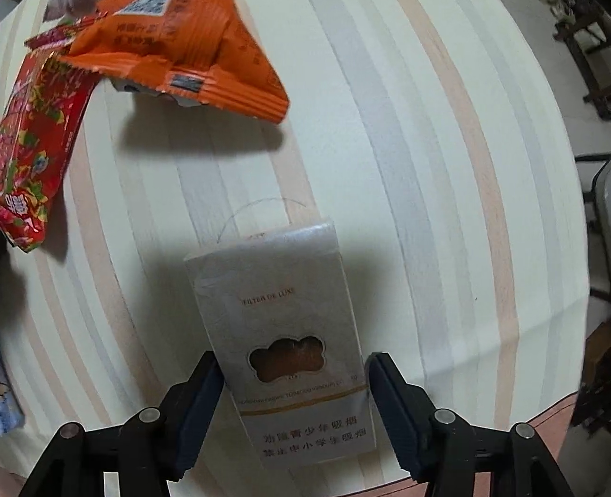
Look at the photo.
From this vantage point, how far off is the spot at 220,370?
A) 0.103 m
B) 0.054 m
C) 0.195 m
A
Looking at this photo, what's the depth of the spot at 257,420?
A) 0.056 m
B) 0.104 m
B
If I drew a straight line from the spot at 220,370 to the spot at 220,311, how long would it be?
A) 0.096 m
B) 0.025 m
C) 0.186 m
D) 0.049 m
B
Along the viewing direction, how far away is the spot at 220,311?
A) 0.388 m
B) 0.196 m
C) 0.099 m
D) 0.767 m
C
checking depth order, the spot at 422,460 or the spot at 372,143 nearer the camera?
A) the spot at 422,460
B) the spot at 372,143
A
